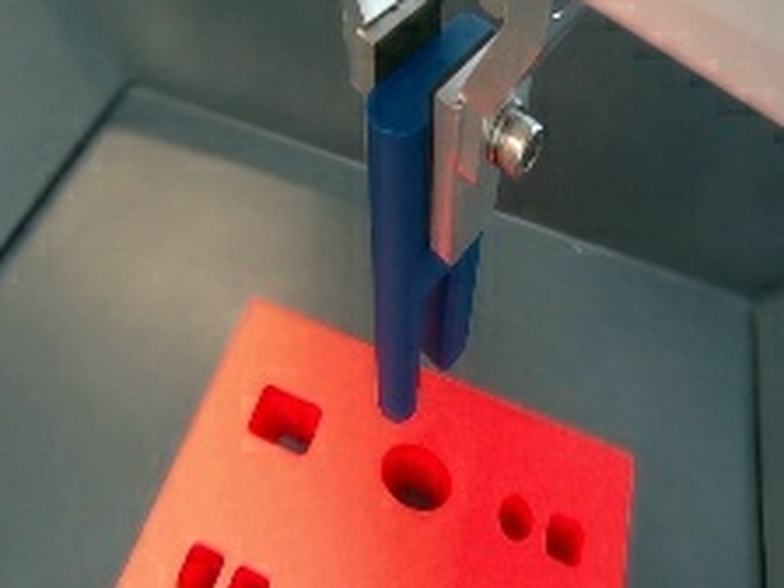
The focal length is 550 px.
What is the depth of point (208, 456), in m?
0.287
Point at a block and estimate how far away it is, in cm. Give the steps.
Pixel: (348, 565)
Edge pixels: (144, 529), (626, 565)
Size in the image = sqrt((626 - 144)**2 + (565 - 529)**2) = 483 px
Real size ~ 24.0 cm
Depth = focal length * real size / size in the image = 550 * 24.0 / 483 = 27.3 cm
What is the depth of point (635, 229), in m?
0.405
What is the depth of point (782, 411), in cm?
34.6
